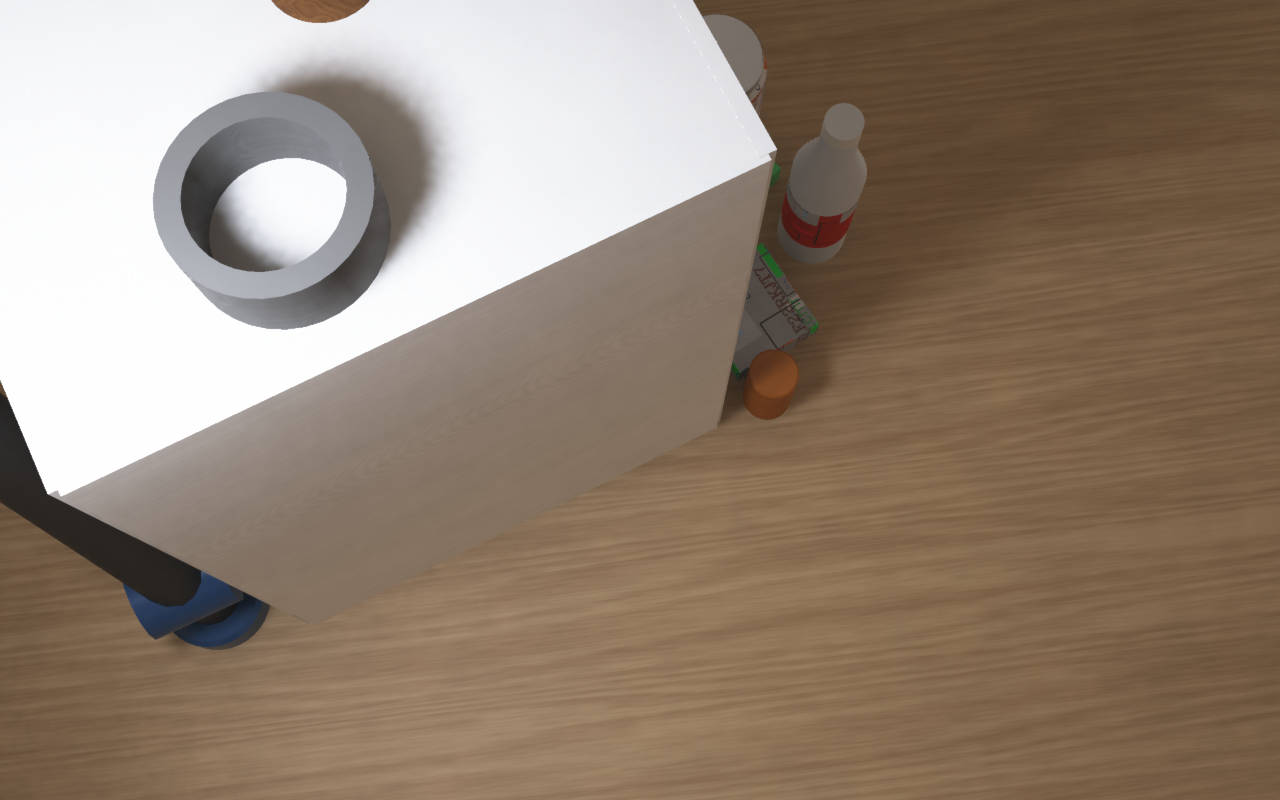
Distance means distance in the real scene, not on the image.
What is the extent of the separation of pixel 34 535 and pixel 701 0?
756 millimetres

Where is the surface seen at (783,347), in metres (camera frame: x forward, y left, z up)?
(1.310, -0.123, 0.045)

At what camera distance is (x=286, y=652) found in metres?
1.27

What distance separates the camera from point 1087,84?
1.40 m

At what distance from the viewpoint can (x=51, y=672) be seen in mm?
1267

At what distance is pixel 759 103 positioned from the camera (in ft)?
4.22

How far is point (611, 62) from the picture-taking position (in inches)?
30.36

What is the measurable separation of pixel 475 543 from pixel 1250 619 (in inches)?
25.52

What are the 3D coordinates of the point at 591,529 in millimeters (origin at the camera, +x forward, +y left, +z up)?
(1296, 41, -109)

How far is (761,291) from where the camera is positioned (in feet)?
4.32

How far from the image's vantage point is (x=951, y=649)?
1.27 meters

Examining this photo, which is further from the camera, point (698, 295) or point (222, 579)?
point (222, 579)

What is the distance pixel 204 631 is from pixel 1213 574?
2.739 ft

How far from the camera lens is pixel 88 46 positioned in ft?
2.54

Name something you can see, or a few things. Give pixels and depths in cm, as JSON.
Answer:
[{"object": "bottle", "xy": [824, 188], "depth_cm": 120.4}]

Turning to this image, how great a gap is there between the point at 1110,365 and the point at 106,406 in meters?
0.90

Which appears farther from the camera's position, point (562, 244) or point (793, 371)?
point (793, 371)

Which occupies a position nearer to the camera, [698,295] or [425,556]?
[698,295]
